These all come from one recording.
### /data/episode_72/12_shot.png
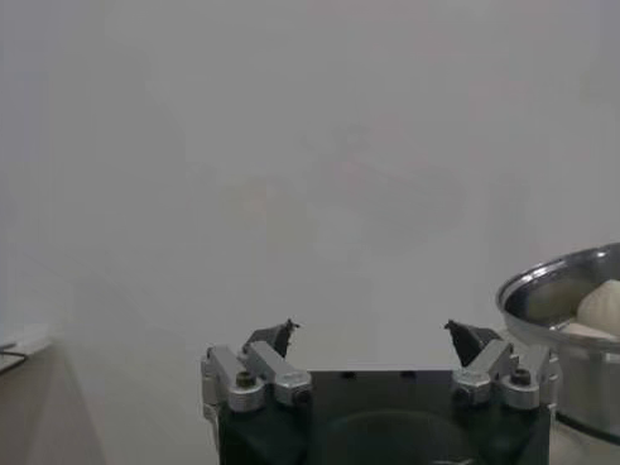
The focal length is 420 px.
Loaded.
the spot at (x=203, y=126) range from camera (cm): 63.3
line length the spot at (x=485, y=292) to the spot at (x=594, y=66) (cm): 38.1
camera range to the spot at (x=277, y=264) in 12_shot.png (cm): 65.2
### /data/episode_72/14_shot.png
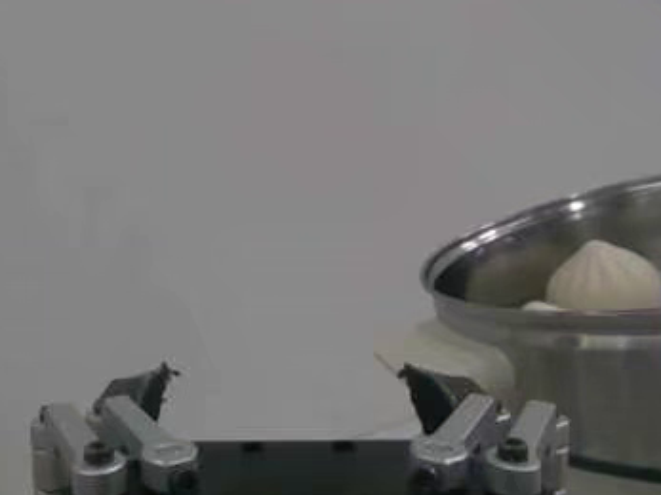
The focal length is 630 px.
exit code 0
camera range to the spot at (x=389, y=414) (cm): 70.1
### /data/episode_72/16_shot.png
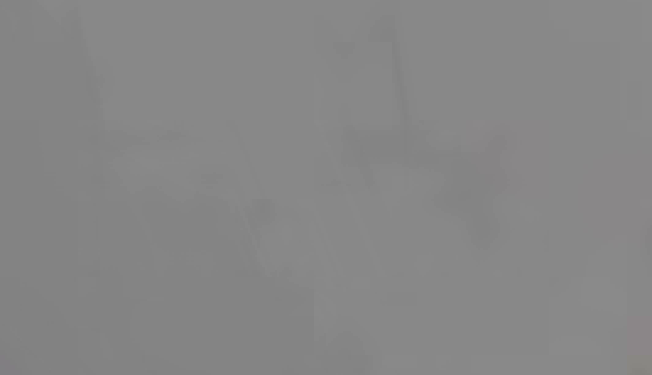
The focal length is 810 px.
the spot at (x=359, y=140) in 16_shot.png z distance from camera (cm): 62.5
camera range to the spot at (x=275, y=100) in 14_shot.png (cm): 61.8
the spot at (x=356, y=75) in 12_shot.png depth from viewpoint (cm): 61.2
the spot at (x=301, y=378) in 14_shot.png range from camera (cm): 67.4
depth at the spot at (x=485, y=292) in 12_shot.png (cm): 63.8
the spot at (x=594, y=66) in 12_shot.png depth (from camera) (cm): 58.5
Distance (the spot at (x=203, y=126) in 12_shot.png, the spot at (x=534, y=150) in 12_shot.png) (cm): 50.2
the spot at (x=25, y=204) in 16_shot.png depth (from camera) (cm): 62.9
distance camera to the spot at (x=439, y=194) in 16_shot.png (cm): 62.7
